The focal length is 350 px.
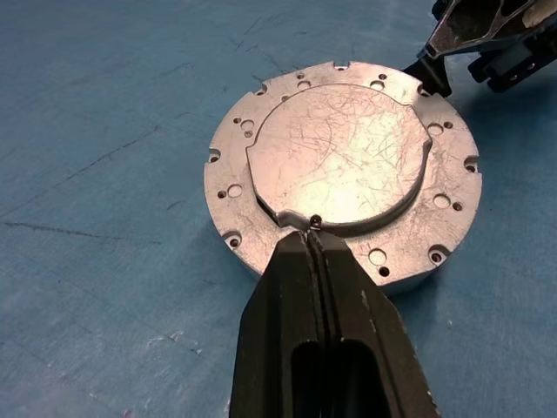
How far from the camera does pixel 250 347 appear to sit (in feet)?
0.200

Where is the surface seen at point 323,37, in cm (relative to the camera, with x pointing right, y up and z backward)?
(3.7, 14.5, -27.8)

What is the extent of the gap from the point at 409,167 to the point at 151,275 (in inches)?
4.14

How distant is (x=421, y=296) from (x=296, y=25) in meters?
0.258

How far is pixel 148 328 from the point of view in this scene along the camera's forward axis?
123 mm

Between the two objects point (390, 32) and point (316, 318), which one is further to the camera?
point (390, 32)

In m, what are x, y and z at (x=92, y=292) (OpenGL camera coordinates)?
(-0.073, -0.031, -0.133)

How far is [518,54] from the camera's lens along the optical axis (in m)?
0.166

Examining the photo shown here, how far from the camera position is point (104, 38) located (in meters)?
0.281

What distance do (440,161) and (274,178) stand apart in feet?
0.189

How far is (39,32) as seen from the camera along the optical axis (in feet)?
0.954

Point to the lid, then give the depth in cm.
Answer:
[338, 165], 11.4 cm

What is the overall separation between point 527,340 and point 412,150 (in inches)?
3.12

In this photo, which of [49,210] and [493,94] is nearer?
[49,210]

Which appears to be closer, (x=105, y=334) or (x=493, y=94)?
(x=105, y=334)

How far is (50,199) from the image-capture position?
164 mm

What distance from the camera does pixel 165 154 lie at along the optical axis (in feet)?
0.608

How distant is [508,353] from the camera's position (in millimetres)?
116
